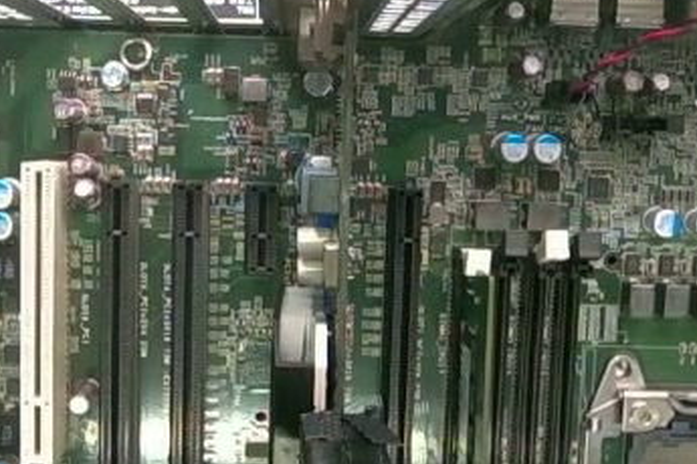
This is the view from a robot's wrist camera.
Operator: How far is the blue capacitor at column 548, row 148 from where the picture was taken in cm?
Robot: It's 22.5 cm away.
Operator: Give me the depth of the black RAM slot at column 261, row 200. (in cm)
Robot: Close to 22.9 cm.
